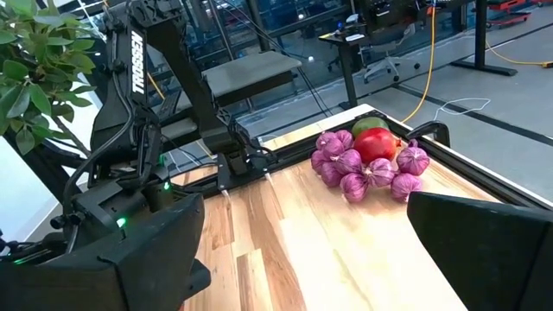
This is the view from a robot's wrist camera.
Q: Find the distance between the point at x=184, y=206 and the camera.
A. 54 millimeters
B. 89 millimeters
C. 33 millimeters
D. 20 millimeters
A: B.
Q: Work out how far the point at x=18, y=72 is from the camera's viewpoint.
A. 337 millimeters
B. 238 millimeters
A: A.
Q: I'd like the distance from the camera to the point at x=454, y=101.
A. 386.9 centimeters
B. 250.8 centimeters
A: B.
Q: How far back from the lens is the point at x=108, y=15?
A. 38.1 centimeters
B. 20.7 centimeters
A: A.
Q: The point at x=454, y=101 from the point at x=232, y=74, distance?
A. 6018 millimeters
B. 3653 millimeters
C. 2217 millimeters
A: C.
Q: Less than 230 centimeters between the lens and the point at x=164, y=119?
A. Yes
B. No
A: A.
